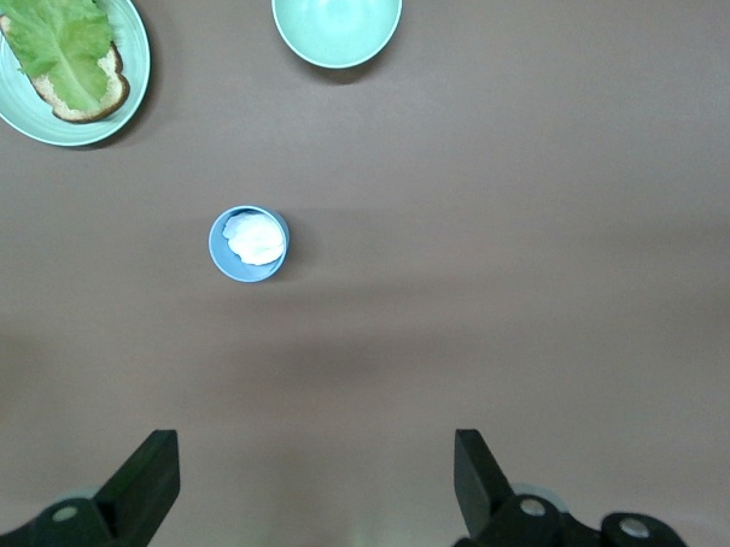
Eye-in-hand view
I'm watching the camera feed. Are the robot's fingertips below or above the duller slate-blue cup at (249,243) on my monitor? below
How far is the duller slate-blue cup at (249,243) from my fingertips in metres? 0.413 meters
